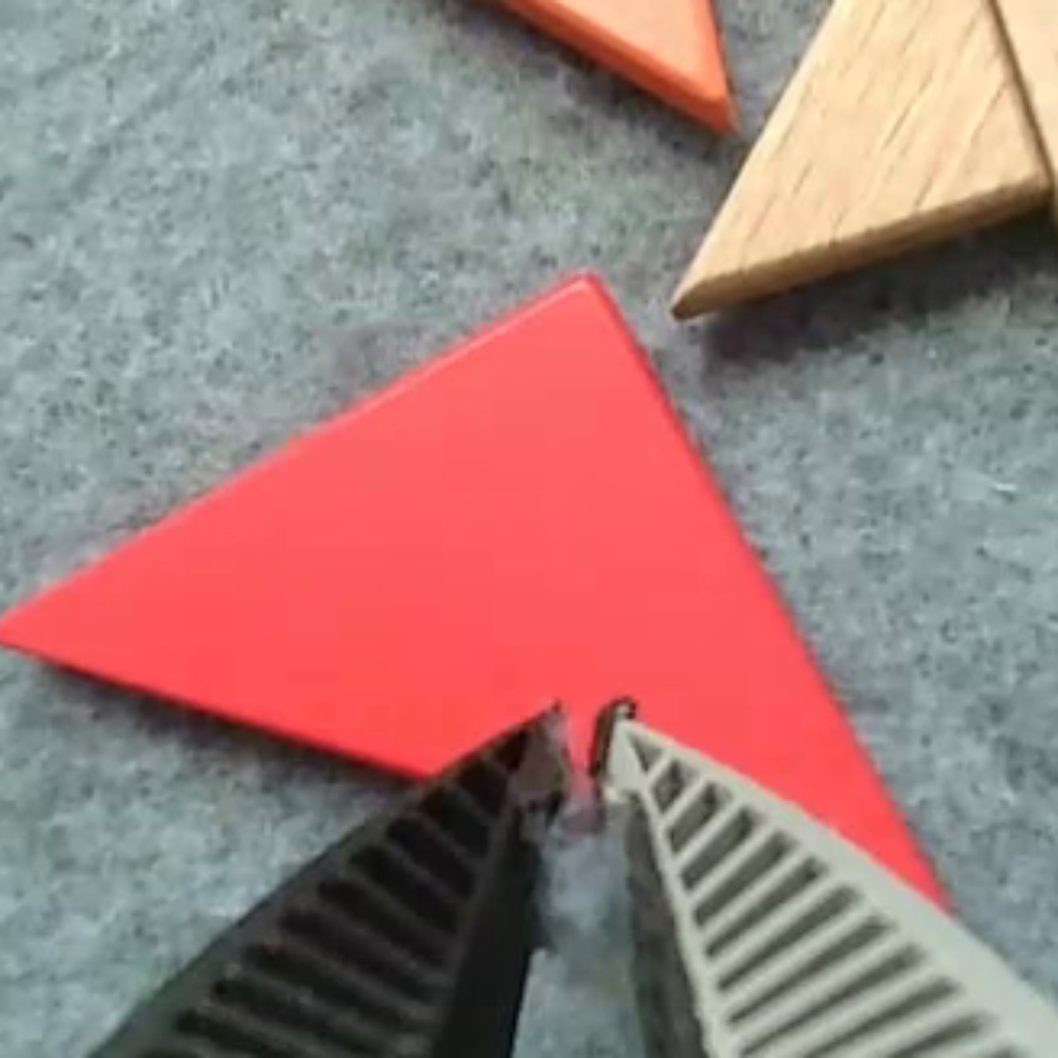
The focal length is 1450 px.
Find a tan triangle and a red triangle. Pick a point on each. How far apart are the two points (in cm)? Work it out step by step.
Tan triangle: pixel (895, 146), depth: about 12.7 cm
Red triangle: pixel (501, 543), depth: about 13.1 cm
Offset in the image plane: about 4.9 cm
Depth offset = 13.1 - 12.7 = 0.4 cm
Straight-line distance = sqrt(offset in the image plane^2 + depth offset^2) = sqrt(4.9^2 + 0.4^2) = 4.9 cm
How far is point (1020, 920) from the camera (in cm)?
12.9
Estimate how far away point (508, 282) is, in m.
0.14
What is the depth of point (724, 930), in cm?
9.5
